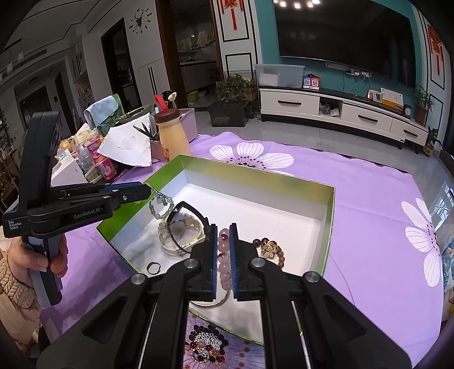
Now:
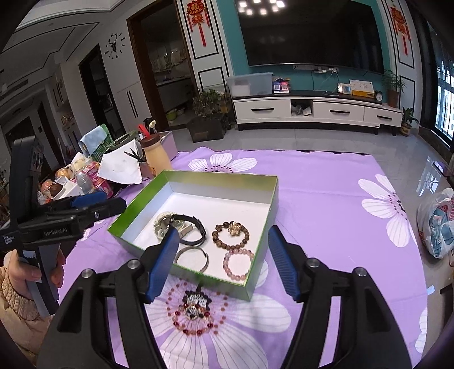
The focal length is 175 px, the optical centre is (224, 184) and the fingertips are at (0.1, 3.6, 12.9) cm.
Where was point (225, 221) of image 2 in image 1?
[256, 238]
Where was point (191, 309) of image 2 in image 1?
[200, 351]
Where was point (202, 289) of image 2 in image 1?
[216, 327]
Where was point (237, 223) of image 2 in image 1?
[272, 241]
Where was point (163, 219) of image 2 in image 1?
[175, 220]
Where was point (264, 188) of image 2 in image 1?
[312, 199]
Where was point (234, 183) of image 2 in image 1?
[269, 184]
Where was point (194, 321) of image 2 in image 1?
[202, 364]
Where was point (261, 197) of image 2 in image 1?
[304, 209]
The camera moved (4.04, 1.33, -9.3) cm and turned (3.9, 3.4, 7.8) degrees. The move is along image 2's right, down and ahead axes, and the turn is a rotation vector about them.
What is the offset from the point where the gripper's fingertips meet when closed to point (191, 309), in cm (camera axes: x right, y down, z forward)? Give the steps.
In image 1: (200, 351)
Lens distortion: too large to triangulate
Depth by eye ≈ 20.8 cm
Right of the camera ≈ -4.9 cm
Down from the camera ≈ 18.6 cm
From the fingertips = (right, down, depth) - fingertips = (-4.9, 18.6, 20.8) - (0.1, 3.6, 12.9) = (-5.0, 15.0, 7.9) cm
Is that point where the fingertips would close? no
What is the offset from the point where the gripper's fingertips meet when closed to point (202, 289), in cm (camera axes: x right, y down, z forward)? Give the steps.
In image 1: (216, 327)
Lens distortion: too large to triangulate
Depth by eye ≈ 23.5 cm
Right of the camera ≈ -3.5 cm
Down from the camera ≈ 16.4 cm
From the fingertips = (right, down, depth) - fingertips = (-3.5, 16.4, 23.5) - (0.1, 3.6, 12.9) = (-3.6, 12.8, 10.6) cm
Is that point where the fingertips would close? no
